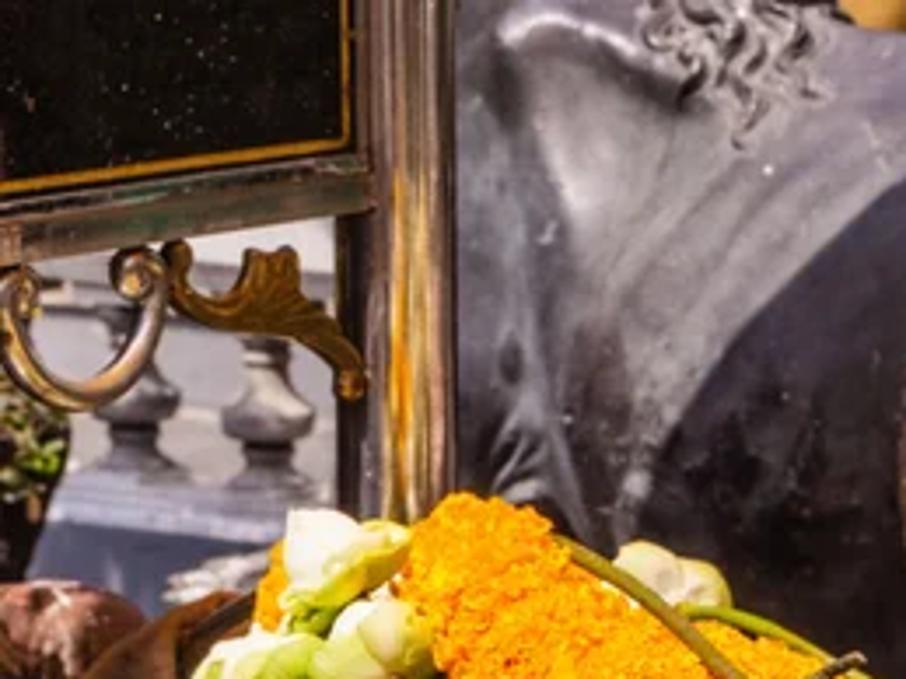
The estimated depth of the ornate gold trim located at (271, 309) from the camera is 2.65 metres.
